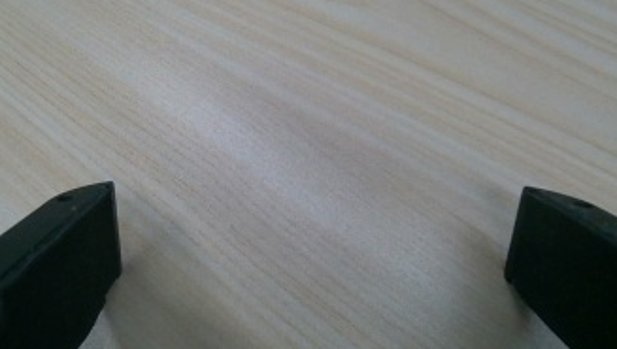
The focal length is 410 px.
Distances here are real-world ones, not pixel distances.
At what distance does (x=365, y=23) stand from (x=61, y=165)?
0.337 ft

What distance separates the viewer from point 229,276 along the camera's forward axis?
97 mm

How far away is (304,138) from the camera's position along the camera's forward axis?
4.55 inches

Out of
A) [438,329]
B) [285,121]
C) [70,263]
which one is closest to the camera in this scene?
[70,263]

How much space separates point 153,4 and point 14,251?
0.108m

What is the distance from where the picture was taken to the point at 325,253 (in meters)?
0.102

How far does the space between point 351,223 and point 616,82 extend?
0.096 meters

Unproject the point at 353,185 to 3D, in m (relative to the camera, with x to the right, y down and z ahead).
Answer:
(0.012, 0.003, 0.110)

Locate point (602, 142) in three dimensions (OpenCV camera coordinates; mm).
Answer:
(82, -9, 123)

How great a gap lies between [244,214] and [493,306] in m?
0.063

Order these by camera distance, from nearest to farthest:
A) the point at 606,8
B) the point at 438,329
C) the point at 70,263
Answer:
the point at 70,263 → the point at 438,329 → the point at 606,8

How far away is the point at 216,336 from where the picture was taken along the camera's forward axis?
9.1 cm

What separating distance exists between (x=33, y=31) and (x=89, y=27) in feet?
0.061

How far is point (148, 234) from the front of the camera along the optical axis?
100 millimetres

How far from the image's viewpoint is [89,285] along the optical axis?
0.065 m

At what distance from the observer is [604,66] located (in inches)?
5.32

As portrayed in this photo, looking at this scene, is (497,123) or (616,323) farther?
(497,123)

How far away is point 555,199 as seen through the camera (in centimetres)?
8.0

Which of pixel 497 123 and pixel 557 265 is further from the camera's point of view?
pixel 497 123

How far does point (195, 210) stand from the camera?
10.4 centimetres

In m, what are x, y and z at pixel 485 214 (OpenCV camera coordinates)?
(0.045, 0.010, 0.110)

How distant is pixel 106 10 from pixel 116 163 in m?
0.060
